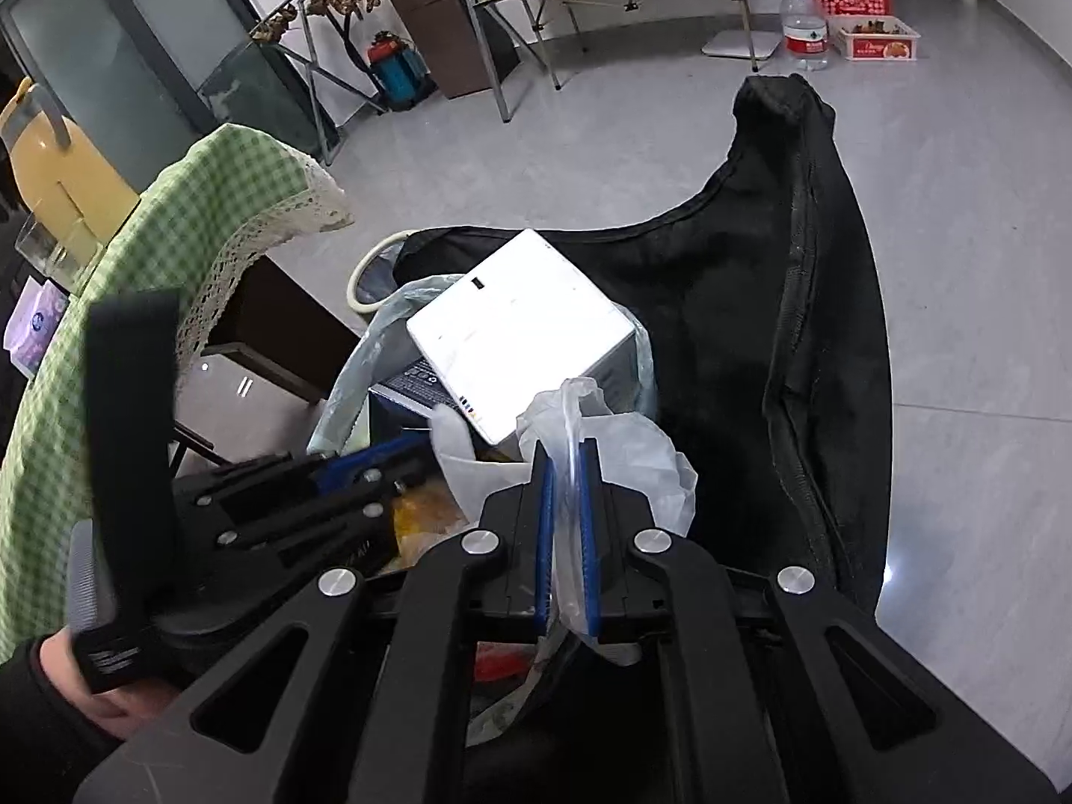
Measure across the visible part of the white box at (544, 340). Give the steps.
Actual size ≈ 7.2 cm
Opposite edges: (460, 405), (603, 295)
Apparent size = √((603 - 460)² + (405 - 295)²) = 180 px
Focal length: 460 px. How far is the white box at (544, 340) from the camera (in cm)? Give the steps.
Depth = focal length · actual size / apparent size = 460 · 7.2 / 180 = 18.4 cm
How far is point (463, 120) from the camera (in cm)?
188.4
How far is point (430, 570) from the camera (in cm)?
7.2
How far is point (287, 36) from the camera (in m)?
1.824
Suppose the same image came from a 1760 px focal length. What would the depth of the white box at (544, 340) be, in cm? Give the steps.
Depth = focal length · actual size / apparent size = 1760 · 7.2 / 180 = 70.4 cm
